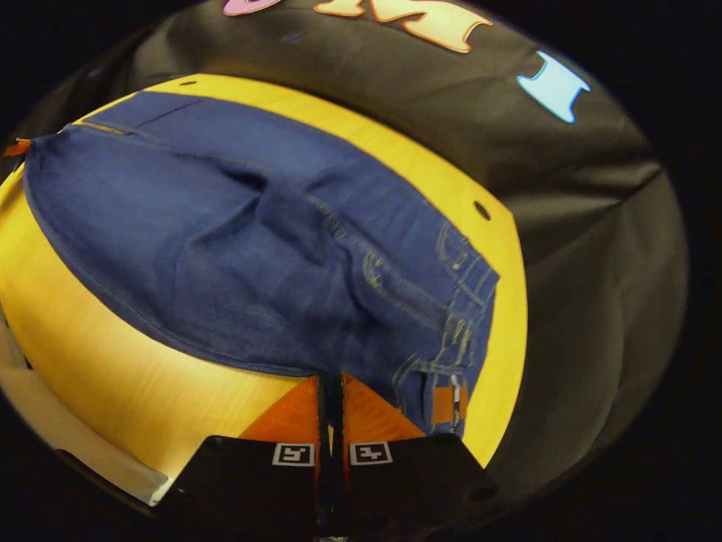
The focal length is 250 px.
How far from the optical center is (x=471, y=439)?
22.8 centimetres

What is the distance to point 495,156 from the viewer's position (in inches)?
18.80

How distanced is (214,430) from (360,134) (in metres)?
0.58

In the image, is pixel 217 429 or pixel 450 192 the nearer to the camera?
pixel 217 429

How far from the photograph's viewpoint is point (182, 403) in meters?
0.12

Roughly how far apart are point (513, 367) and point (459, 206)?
0.36m

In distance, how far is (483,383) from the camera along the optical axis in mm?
275

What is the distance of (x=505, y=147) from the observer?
44.6 centimetres

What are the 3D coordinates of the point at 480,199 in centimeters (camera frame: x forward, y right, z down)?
(53.5, 30.4, -20.1)

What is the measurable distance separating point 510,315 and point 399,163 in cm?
38.3

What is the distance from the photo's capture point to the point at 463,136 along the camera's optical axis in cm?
46.2

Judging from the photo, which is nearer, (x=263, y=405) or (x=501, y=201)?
(x=263, y=405)

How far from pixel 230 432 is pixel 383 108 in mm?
685

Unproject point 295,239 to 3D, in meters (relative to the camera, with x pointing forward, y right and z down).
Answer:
(0.222, -0.062, -0.035)

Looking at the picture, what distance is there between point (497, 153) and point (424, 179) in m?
0.25

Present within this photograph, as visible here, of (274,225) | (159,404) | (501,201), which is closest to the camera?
(159,404)

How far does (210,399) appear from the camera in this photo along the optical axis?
0.14 meters

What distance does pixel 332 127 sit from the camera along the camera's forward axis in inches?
16.39

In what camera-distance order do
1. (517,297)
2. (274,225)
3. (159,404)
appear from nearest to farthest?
1. (159,404)
2. (274,225)
3. (517,297)

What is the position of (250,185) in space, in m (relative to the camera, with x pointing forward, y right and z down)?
(0.230, -0.117, -0.108)

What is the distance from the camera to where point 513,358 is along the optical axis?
0.33 metres

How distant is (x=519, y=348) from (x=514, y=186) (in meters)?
0.47
